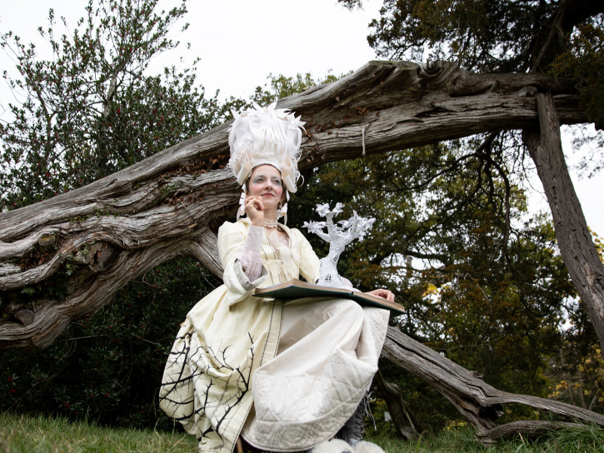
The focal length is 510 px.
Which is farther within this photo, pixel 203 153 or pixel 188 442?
pixel 203 153

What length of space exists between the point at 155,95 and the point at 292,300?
3582 mm

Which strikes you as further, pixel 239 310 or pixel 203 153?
pixel 203 153

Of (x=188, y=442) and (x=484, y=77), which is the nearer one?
(x=188, y=442)

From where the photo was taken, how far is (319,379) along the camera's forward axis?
2.54 m

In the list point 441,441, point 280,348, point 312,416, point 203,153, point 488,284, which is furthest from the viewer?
point 488,284

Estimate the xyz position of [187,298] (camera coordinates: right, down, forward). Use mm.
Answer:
(-1192, 746, 5300)

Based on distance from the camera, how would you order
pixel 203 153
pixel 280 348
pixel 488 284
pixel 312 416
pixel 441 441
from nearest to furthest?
pixel 312 416 < pixel 280 348 < pixel 441 441 < pixel 203 153 < pixel 488 284

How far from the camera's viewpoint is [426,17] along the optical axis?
4.56 m

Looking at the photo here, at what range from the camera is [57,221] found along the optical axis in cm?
404

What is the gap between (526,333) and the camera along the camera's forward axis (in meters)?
5.04

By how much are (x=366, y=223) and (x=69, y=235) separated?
2338mm

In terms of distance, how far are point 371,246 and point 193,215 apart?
248 cm

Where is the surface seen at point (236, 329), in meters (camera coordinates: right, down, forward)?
(-0.37, 0.58, 2.90)

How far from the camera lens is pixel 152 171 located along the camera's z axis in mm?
4440

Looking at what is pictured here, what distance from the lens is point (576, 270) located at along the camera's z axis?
421 centimetres

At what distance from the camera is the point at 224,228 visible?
3.18m

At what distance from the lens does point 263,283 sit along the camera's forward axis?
3.12 meters

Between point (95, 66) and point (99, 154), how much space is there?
952 millimetres

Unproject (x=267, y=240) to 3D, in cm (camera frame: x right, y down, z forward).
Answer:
(-22, 9, 321)

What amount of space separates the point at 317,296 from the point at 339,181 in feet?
10.8

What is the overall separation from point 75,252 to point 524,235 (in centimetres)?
482

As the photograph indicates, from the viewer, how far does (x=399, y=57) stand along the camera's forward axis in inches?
214
